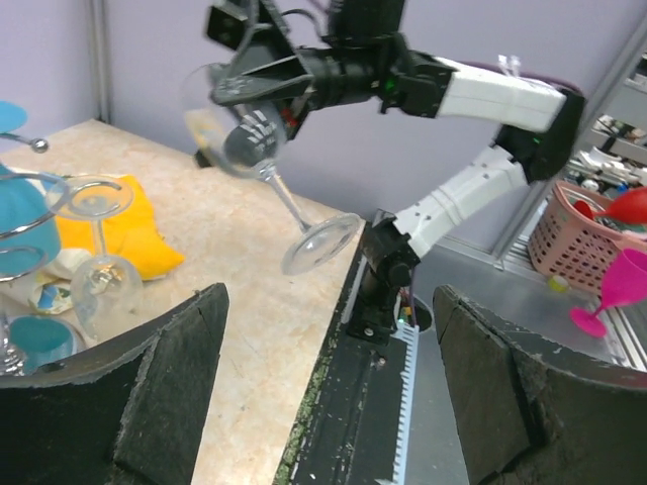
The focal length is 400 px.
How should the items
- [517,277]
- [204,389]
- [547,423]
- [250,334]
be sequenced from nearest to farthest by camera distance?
[547,423], [204,389], [250,334], [517,277]

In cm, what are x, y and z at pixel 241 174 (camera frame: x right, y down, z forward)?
(-7.0, -5.6, 31.8)

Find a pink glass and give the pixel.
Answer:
[619,293]

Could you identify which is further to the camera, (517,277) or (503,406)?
(517,277)

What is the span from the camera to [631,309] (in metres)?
0.890

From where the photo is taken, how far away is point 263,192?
0.883m

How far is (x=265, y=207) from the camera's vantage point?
83.6 cm

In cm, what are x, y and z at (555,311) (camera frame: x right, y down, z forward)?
(46.7, 14.1, 80.6)

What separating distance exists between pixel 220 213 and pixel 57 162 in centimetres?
34.0

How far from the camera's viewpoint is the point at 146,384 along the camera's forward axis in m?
0.084

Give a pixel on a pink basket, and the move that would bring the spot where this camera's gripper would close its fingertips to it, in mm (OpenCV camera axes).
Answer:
[591, 253], offset (553, 2, 673)

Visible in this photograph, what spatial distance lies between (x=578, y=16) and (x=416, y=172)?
389mm

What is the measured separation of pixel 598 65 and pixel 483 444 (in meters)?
0.819

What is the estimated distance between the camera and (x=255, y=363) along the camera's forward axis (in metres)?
0.538

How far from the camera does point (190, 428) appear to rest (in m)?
0.110

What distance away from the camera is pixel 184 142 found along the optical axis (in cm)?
98.9

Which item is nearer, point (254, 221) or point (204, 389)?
point (204, 389)

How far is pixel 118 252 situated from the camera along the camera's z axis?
22.00 inches

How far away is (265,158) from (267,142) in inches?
0.47
